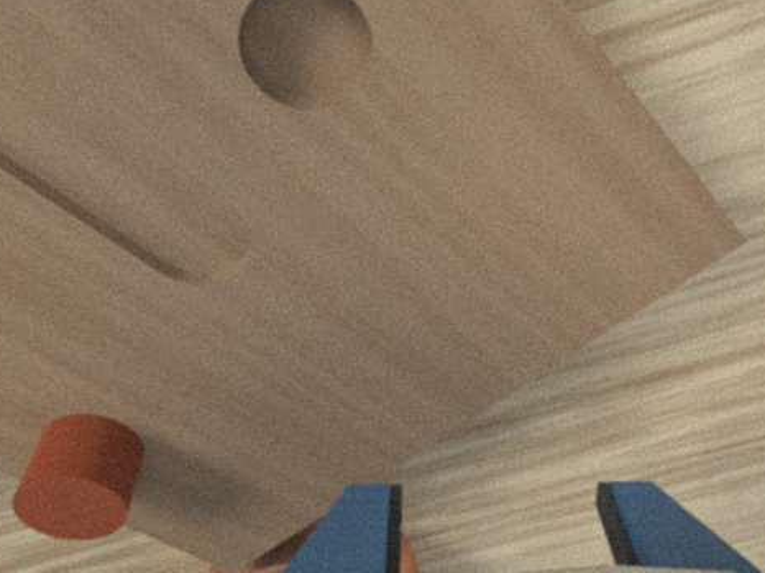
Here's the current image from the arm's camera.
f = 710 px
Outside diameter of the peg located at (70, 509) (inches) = 0.8
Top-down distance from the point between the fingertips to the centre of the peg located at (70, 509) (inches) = 3.2
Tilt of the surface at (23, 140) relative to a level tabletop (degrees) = 0
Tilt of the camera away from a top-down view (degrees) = 38
